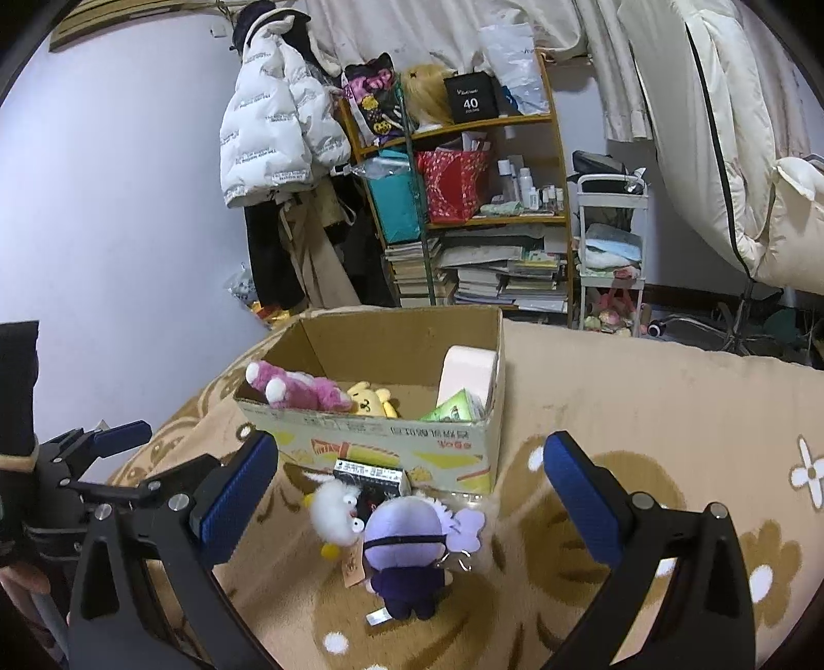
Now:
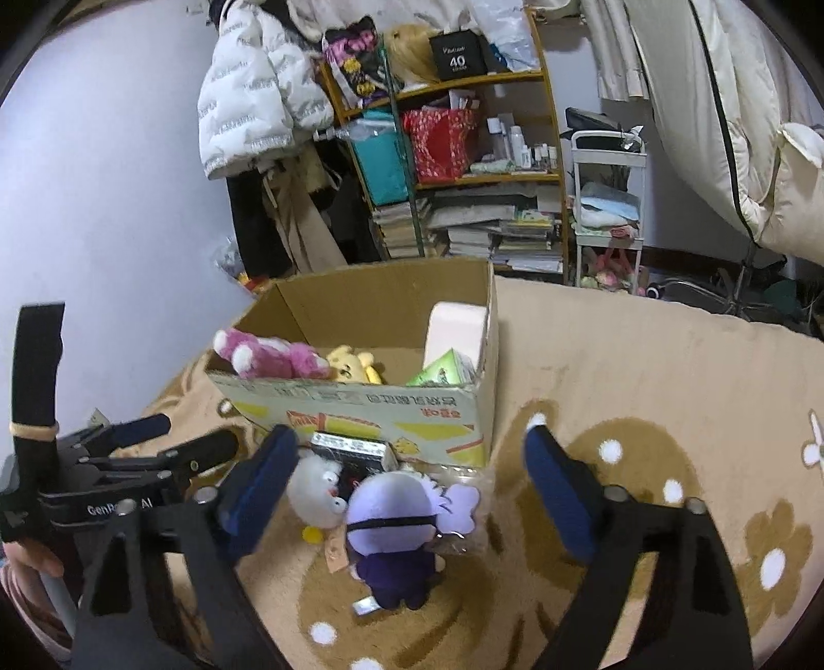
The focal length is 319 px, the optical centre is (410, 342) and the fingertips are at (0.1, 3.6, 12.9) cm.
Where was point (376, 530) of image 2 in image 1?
[391, 546]
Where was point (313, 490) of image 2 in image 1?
[334, 512]
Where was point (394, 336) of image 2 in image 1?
[410, 375]
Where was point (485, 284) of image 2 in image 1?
[495, 331]
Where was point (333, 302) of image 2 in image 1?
[354, 341]
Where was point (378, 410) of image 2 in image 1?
[399, 441]
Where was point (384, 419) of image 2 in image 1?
[403, 449]
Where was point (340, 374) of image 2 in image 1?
[360, 408]
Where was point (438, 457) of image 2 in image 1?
[449, 484]
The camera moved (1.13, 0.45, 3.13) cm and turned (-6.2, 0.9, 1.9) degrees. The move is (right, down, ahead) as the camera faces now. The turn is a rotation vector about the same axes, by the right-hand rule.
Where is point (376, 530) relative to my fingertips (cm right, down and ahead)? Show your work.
Match in image 1: (391, 546)
Lens distortion: too large to triangulate
Depth by eye ≈ 18.6 cm
Right of the camera ≈ -2.3 cm
Down from the camera ≈ 12.6 cm
Offset = (right, down, depth) - fingertips = (-2.3, 12.6, 18.6) - (0.1, 3.6, 12.9) = (-2.4, 9.0, 5.7) cm
Between the fingers? no
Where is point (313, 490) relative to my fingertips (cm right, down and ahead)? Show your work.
Match in image 1: (334, 512)
Lens distortion: too large to triangulate
Depth by eye ≈ 21.7 cm
Right of the camera ≈ -7.5 cm
Down from the camera ≈ 11.4 cm
Offset = (right, down, depth) - fingertips = (-7.5, 11.4, 21.7) - (0.1, 3.6, 12.9) = (-7.6, 7.8, 8.8) cm
Between the fingers? no
